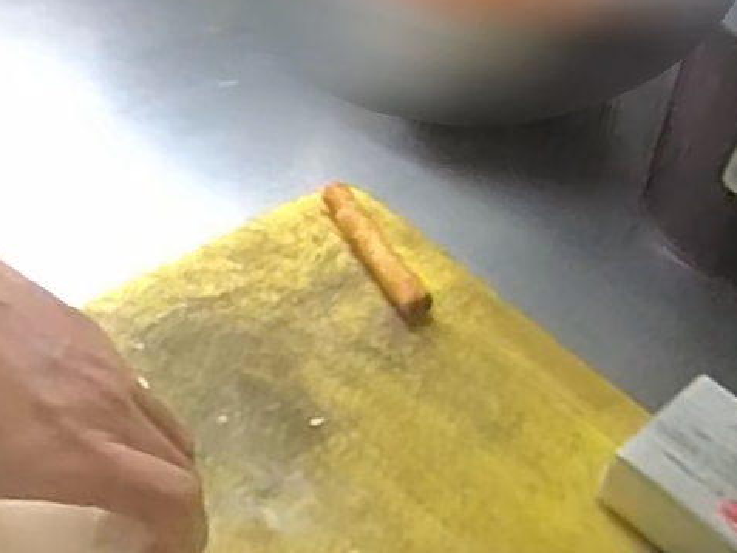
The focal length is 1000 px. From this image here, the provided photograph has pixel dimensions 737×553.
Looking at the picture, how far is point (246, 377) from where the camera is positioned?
0.501m

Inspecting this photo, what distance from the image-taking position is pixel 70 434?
34.5 centimetres

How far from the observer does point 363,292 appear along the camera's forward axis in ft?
1.810

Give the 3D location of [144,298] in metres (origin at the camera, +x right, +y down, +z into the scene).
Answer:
(-0.121, 0.012, 0.541)

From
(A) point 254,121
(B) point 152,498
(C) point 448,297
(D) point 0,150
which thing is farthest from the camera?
(D) point 0,150

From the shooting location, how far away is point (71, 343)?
0.364 meters

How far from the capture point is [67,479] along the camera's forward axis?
1.125ft

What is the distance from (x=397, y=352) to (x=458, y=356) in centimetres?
3.2

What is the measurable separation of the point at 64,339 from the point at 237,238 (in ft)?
0.728

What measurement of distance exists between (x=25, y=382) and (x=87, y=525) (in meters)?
0.083

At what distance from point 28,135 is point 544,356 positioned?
1.704 feet

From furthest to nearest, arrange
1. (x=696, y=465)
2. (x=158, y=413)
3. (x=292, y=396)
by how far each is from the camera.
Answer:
(x=292, y=396), (x=696, y=465), (x=158, y=413)

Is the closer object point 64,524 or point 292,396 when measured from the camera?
point 64,524

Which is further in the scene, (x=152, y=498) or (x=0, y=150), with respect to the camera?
(x=0, y=150)

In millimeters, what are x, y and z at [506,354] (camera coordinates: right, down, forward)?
(73, 41, 528)

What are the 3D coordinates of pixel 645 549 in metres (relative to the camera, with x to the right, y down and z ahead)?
(0.124, 0.122, 0.448)

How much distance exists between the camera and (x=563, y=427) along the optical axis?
19.55 inches

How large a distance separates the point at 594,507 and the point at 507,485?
0.133 ft

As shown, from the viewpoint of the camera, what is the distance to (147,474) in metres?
0.346

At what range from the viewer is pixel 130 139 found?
806 mm

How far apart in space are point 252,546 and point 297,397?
0.082 metres

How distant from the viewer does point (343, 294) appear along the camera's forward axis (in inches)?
21.66

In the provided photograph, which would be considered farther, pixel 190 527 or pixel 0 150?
pixel 0 150
